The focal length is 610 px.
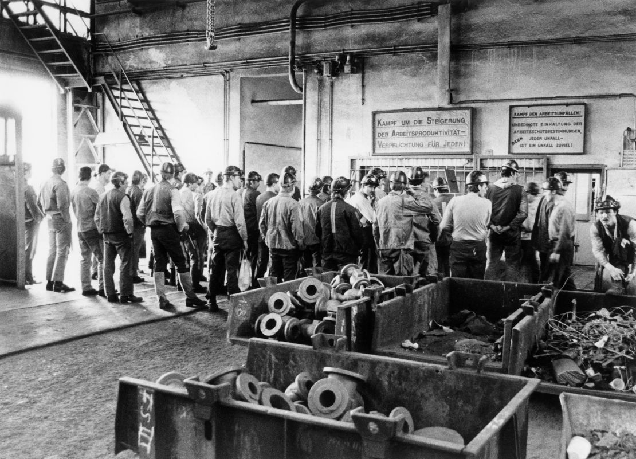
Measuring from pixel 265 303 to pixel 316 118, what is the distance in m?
8.29

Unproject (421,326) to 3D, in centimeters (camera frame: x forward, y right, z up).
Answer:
(611, 104, -98)

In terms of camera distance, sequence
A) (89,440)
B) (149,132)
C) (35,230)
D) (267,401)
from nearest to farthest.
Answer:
(267,401) < (89,440) < (35,230) < (149,132)

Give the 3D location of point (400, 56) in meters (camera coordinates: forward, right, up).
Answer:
(12.70, 1.72, 3.60)

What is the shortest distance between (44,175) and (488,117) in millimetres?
11233

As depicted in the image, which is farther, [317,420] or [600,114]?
[600,114]

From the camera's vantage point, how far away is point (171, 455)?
9.22 ft

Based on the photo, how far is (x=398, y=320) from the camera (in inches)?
220

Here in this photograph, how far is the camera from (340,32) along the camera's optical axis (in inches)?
519

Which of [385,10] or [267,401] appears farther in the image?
[385,10]

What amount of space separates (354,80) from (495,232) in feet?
18.4

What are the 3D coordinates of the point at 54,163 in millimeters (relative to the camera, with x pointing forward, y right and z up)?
(9891, -4273, 1067)

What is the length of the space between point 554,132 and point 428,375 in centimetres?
935

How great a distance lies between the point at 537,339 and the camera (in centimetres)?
541

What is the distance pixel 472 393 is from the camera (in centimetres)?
321

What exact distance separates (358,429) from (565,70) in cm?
1064

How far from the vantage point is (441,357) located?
5047 mm

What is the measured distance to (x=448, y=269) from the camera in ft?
32.9

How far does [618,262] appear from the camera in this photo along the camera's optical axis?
7.17m

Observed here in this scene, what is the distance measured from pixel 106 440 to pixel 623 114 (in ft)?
33.4

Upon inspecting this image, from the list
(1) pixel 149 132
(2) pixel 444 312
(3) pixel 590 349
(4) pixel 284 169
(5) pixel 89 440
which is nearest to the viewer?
(5) pixel 89 440

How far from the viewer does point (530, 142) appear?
38.2 ft

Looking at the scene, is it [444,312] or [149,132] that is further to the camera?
[149,132]
